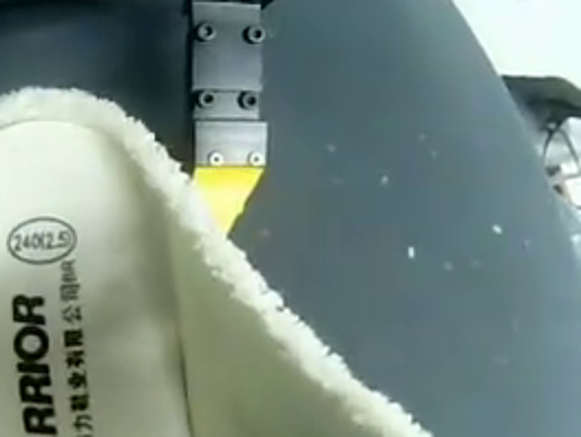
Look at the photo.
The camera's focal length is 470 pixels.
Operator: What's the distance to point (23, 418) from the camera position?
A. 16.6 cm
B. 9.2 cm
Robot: B.
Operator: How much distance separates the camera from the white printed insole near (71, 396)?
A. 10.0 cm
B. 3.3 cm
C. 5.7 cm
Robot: A.
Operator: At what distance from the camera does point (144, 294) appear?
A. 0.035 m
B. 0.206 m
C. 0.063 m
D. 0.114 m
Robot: D.
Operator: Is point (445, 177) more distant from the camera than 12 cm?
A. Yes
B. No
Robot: A.
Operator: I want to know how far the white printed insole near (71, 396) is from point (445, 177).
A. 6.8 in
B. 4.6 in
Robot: A.
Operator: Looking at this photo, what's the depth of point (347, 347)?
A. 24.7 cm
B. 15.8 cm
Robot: B.
